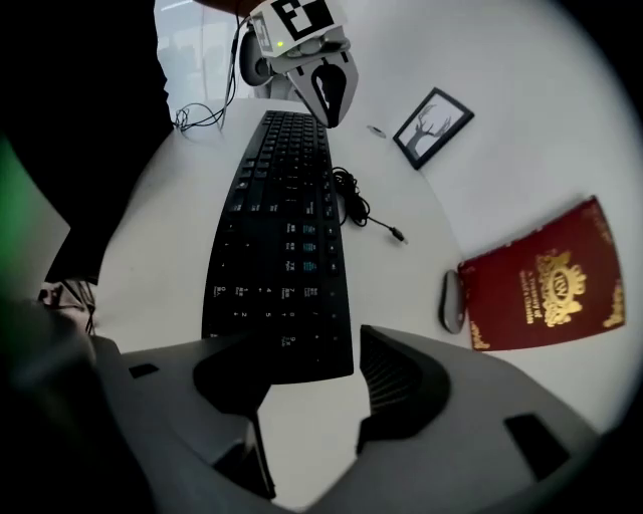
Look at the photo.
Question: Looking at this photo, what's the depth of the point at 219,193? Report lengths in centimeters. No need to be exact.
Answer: 16 cm.

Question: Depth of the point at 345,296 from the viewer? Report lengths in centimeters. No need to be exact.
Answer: 12 cm.

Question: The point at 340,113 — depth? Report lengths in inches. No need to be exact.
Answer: 7 in.

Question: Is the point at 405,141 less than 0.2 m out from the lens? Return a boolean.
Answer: False

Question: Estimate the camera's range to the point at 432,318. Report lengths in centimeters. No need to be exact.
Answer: 18 cm.

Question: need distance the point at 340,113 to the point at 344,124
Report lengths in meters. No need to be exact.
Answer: 0.19 m.

